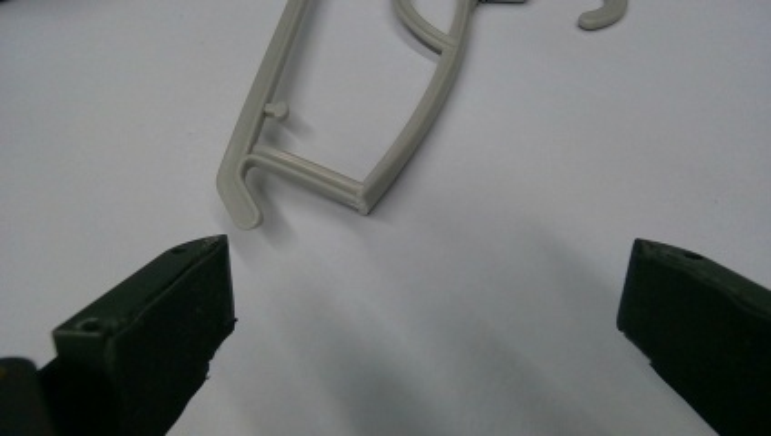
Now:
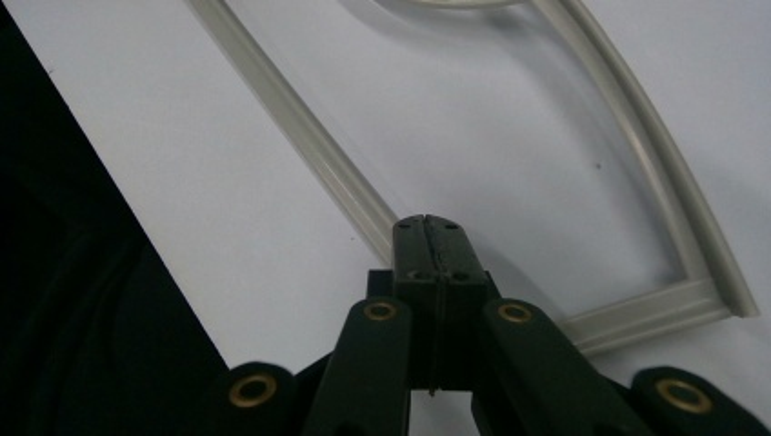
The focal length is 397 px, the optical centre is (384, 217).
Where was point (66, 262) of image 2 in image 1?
out of view
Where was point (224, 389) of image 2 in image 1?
on the gripper
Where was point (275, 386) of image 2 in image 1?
on the gripper
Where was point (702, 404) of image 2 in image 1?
on the gripper
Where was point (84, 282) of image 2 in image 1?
out of view
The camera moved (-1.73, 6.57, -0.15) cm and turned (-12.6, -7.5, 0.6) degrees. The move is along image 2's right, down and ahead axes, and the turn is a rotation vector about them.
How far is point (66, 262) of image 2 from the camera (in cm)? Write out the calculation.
Match in image 1: out of view, so can't triangulate
Depth: about 21.5 cm
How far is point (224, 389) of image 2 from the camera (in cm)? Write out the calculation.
Match in image 1: it moves with the camera, so can't triangulate
Depth: about 5.3 cm
